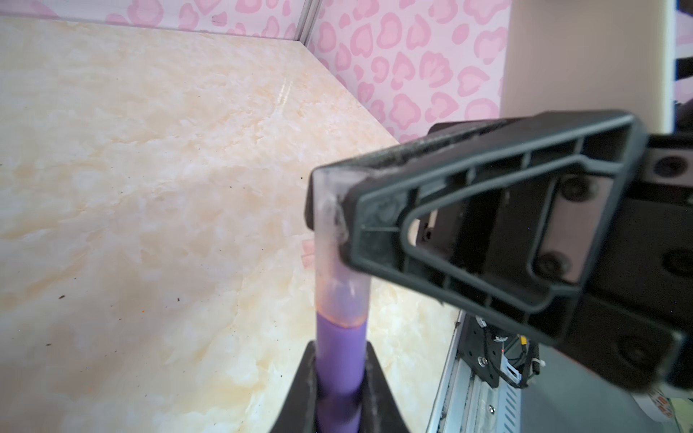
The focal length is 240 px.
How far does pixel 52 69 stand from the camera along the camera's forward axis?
0.30 metres

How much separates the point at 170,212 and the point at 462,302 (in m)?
0.31

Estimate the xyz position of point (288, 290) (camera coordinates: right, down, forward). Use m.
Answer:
(-0.059, 0.083, 0.292)

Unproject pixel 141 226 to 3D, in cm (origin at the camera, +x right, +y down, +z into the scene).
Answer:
(-20.5, 1.0, 25.4)

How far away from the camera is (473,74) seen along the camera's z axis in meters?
0.56

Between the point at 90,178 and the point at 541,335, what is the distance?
1.238ft

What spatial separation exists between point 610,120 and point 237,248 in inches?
11.92

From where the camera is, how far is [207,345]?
0.23 metres

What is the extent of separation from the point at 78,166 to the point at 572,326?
40.0 centimetres

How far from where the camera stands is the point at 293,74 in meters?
0.58

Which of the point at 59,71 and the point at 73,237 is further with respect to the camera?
the point at 59,71

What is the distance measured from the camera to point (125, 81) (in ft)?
1.13

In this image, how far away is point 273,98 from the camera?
1.608ft

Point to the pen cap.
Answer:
(329, 262)

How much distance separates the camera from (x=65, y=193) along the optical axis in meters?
0.24

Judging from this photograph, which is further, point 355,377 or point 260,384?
point 260,384

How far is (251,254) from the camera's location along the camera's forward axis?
293 millimetres

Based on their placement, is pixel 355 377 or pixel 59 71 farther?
pixel 59 71

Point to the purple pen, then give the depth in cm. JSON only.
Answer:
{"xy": [340, 348], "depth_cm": 6.4}
